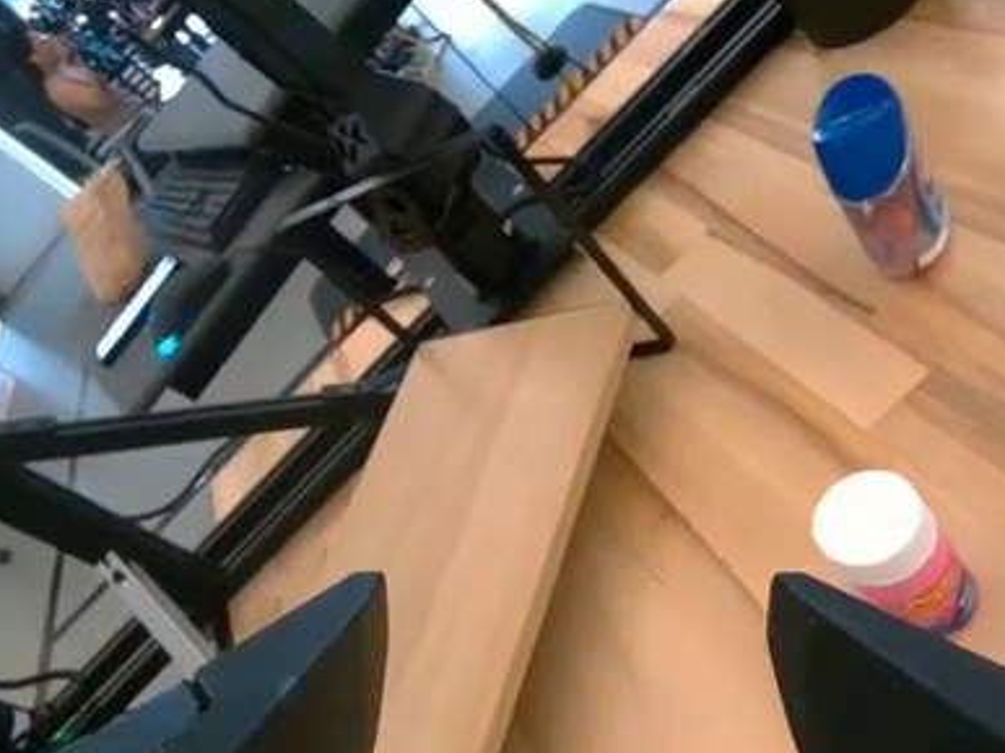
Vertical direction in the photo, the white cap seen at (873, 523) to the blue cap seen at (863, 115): up.
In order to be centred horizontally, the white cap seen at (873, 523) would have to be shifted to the left.
